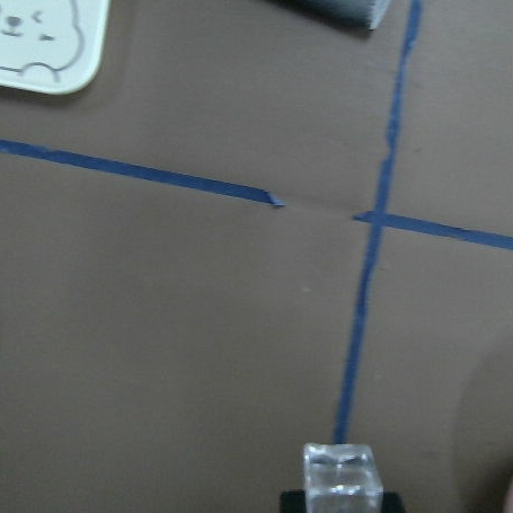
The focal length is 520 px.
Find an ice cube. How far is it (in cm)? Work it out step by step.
Position in the image: (344, 480)
Opposite edges: (304, 478), (379, 478)
Size in pixels = 379 - 304 = 75 px
Physical size: about 2.5 cm
Distance = focal length * physical size / size in pixels = 520 * 2.5 / 75 = 17.3 cm
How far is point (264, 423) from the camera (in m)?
0.40
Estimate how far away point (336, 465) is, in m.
0.16
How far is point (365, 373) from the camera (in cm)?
39.9
